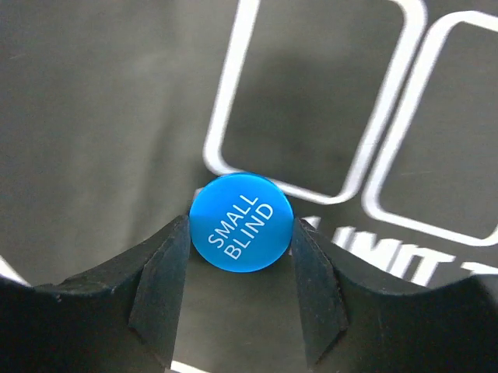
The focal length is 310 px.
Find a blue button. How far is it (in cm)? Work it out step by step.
Pixel: (241, 213)
Edge pixels: (190, 223), (292, 223)
Apparent size = 292 - 190 = 102 px
Actual size ~ 4.6 cm
Distance = focal length * actual size / apparent size = 310 * 4.6 / 102 = 14.0 cm
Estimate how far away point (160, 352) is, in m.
0.097
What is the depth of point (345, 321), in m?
0.071
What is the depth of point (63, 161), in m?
0.151
